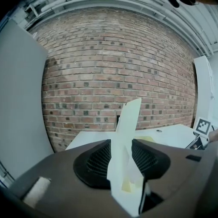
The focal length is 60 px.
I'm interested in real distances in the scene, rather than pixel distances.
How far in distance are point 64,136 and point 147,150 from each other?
0.753 meters

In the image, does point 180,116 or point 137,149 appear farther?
point 180,116

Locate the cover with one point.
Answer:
[127, 128]

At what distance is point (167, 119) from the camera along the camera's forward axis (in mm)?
564

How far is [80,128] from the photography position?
564 mm

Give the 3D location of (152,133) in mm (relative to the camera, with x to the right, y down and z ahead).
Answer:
(370, 224, 465)

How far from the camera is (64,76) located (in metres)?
0.493

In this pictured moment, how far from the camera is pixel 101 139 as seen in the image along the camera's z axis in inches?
18.07

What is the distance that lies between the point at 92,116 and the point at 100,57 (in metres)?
0.503

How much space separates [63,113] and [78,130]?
0.209m

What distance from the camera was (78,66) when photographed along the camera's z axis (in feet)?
1.578

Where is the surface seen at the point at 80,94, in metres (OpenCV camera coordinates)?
(-0.236, -0.116, 0.520)

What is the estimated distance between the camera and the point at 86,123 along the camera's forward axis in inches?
21.93

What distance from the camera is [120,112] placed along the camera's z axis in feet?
1.785

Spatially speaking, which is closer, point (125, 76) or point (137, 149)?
point (137, 149)

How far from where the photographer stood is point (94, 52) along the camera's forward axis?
1.512 feet

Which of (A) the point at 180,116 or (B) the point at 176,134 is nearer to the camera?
(B) the point at 176,134

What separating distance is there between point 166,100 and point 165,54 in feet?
1.914
